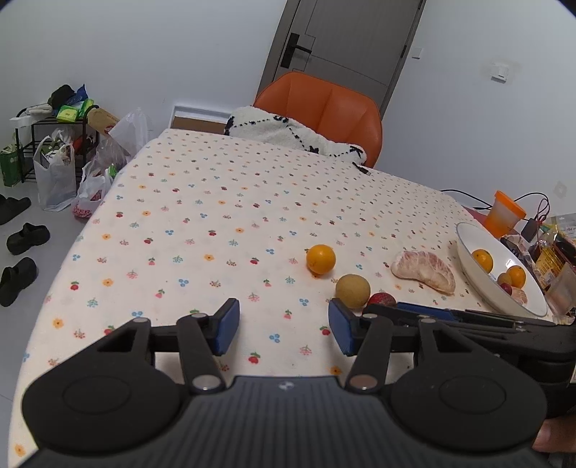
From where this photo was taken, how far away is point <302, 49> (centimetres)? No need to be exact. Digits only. 131
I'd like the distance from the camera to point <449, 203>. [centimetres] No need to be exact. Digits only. 58
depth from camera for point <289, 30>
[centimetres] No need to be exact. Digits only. 123
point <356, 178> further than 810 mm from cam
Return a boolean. False
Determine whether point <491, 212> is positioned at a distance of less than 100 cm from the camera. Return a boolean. True
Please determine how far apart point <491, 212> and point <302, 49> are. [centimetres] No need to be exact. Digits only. 140
